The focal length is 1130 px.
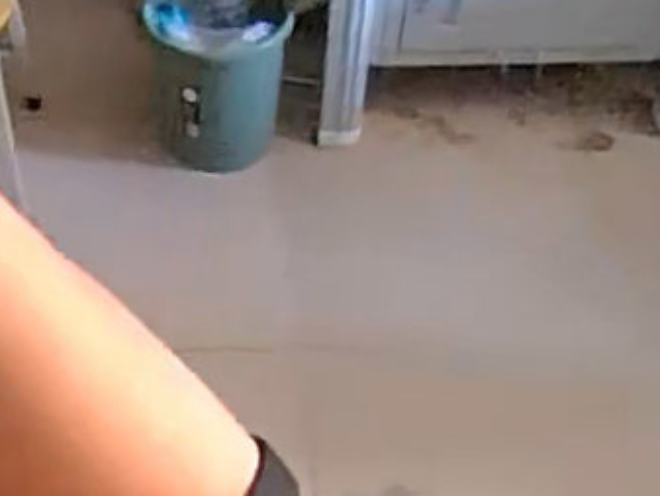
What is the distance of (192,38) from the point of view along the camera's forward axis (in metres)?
1.707

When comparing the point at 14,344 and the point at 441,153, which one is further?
the point at 441,153

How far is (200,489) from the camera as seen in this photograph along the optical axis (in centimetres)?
37.5

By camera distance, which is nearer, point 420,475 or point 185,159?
point 420,475

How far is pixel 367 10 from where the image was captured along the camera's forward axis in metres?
1.882

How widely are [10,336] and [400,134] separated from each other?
1673 mm

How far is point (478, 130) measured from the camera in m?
1.958

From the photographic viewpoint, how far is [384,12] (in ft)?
6.094

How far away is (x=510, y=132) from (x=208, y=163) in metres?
0.526

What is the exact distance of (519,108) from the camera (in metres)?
2.027

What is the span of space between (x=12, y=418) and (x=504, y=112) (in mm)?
1740

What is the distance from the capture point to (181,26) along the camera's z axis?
5.612 ft

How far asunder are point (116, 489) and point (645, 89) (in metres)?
1.742

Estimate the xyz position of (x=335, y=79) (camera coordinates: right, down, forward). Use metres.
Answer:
(0.009, -0.287, 1.941)

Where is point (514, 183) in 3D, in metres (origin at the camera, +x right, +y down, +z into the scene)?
(0.307, -0.108, 1.922)

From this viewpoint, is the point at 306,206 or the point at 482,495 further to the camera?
the point at 306,206

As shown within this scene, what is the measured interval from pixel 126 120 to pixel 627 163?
852 millimetres

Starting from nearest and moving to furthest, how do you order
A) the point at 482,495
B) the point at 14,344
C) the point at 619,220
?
the point at 14,344 < the point at 482,495 < the point at 619,220

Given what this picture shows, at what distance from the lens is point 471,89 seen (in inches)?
80.49

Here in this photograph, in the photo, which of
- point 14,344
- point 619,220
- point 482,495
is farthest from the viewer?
point 619,220

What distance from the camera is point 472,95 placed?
204.6cm

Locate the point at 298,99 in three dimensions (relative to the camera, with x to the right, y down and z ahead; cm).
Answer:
(-5.8, -26.8, 204.4)

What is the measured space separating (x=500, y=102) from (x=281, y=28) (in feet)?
1.559
